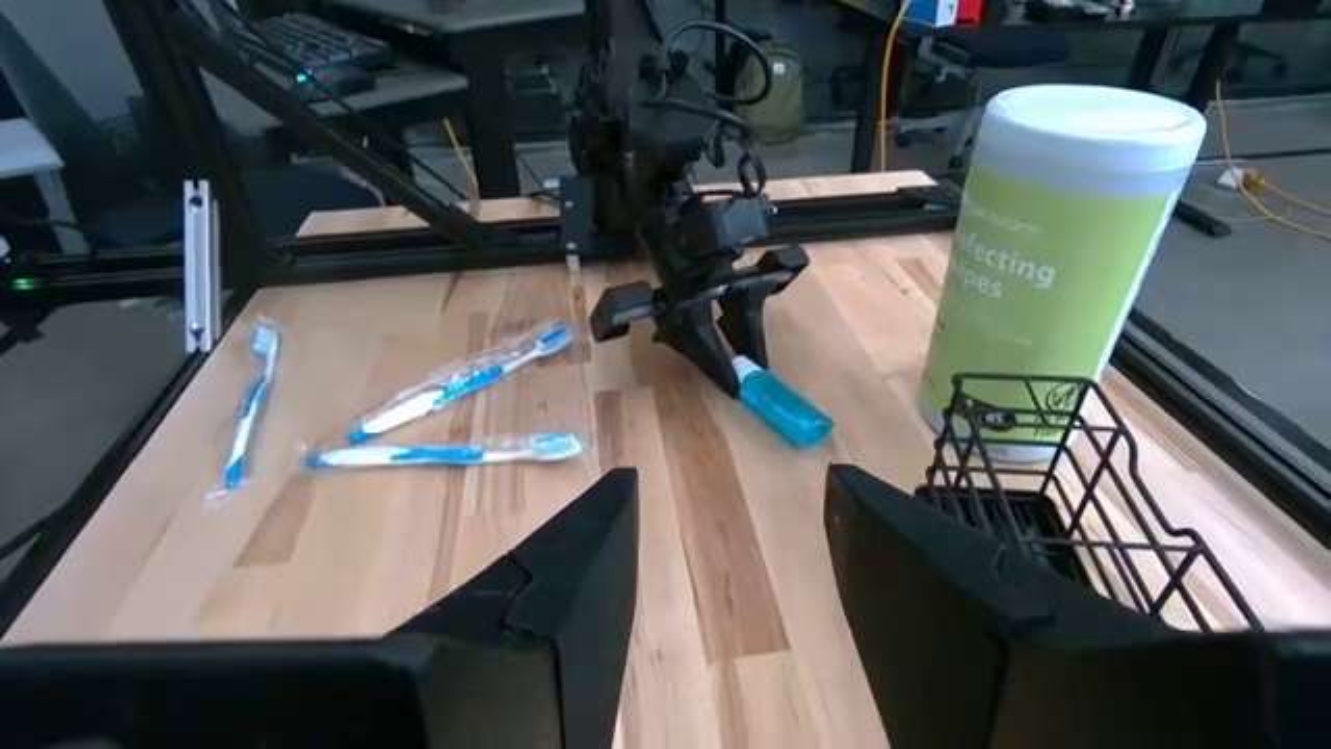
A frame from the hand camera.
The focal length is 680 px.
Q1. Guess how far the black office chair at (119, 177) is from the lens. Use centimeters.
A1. 161.0 centimeters

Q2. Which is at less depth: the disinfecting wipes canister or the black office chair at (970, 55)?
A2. The disinfecting wipes canister

